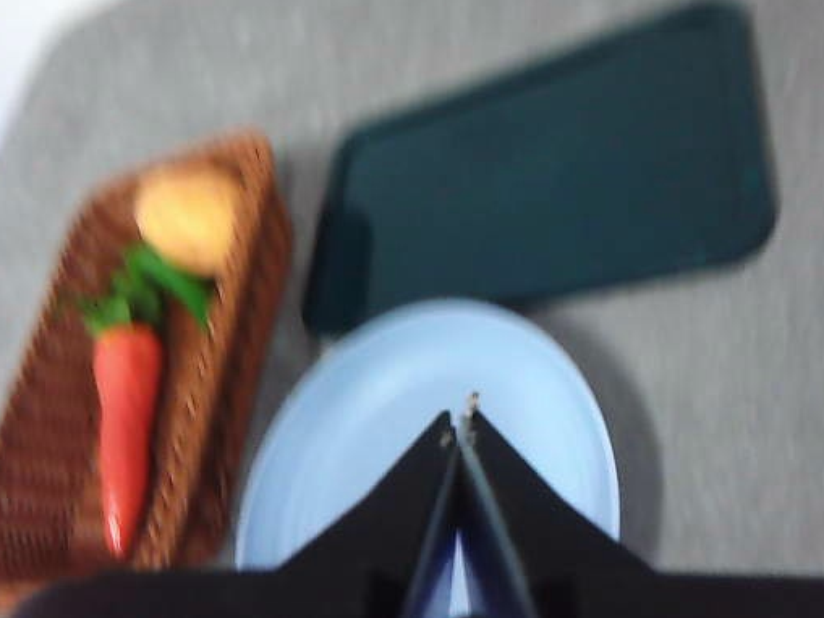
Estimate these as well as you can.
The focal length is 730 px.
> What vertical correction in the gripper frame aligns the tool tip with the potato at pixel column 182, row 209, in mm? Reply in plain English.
The TCP, moving up or down in the end effector's frame to center on the potato at pixel column 182, row 209, needs to go 40 mm down.
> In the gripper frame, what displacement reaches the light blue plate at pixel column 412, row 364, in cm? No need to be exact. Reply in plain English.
The hand-frame displacement from the fingertips to the light blue plate at pixel column 412, row 364 is 2 cm to the left, 10 cm down and 23 cm forward.
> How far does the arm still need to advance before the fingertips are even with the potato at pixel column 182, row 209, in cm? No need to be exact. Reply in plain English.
Moving straight along its axis, the tool tip reaches the level of the potato at pixel column 182, row 209 after 31 cm.
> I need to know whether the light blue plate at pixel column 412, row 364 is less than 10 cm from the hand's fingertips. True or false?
false
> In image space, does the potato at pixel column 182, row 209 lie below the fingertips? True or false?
False.
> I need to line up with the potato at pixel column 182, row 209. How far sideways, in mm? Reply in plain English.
The left/right gap between the gripper fingers and the potato at pixel column 182, row 209 measures 163 mm to the left.
